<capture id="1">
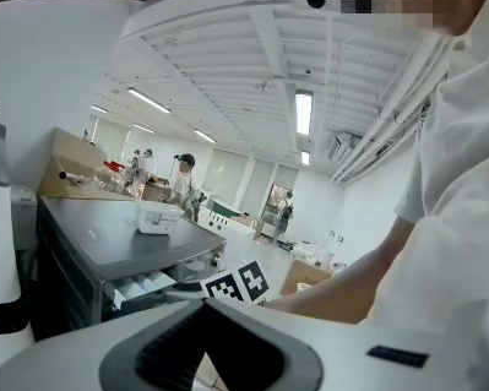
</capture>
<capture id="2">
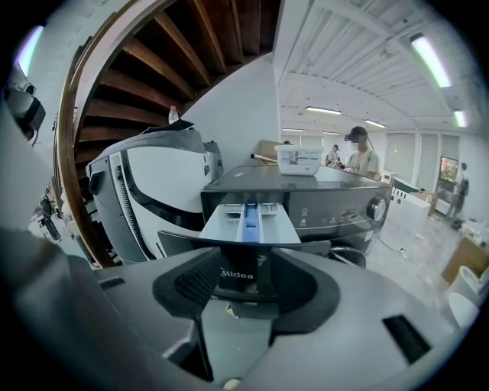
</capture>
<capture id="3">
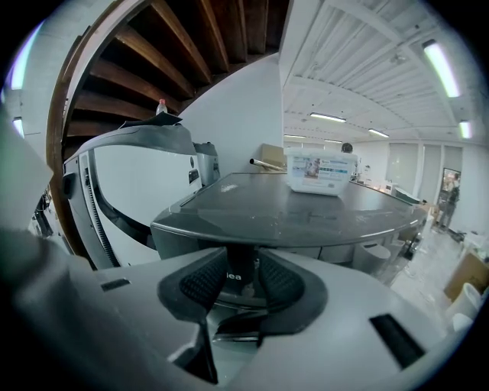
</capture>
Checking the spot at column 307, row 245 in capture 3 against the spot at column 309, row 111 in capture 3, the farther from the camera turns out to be the spot at column 309, row 111 in capture 3.
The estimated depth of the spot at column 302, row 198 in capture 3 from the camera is 0.22 m.
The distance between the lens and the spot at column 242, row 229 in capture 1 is 3.49 m.
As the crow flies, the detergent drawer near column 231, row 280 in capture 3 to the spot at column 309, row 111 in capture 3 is 4.38 m.
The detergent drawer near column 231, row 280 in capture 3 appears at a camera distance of 0.11 m.
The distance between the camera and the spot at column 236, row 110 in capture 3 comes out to 1.28 m.
